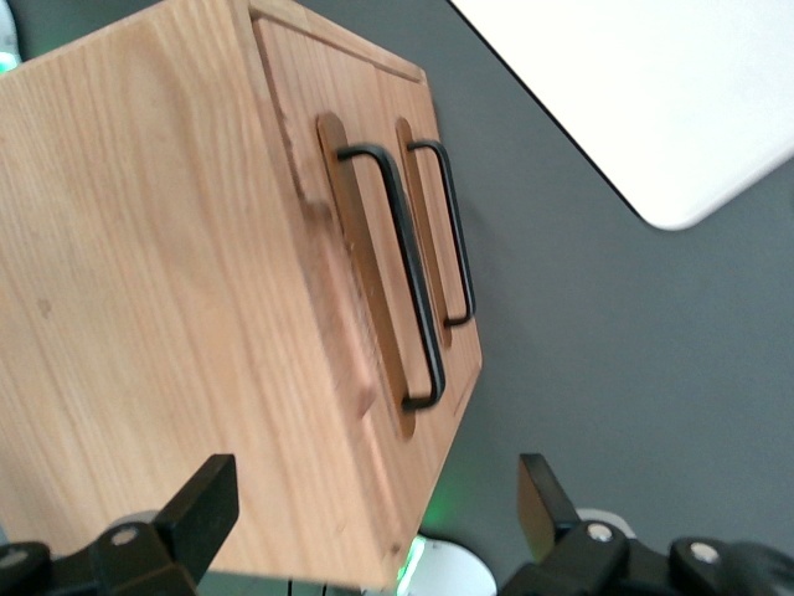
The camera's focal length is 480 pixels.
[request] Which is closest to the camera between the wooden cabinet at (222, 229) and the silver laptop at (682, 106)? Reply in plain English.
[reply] Between the wooden cabinet at (222, 229) and the silver laptop at (682, 106), the one that comes first in depth is the wooden cabinet.
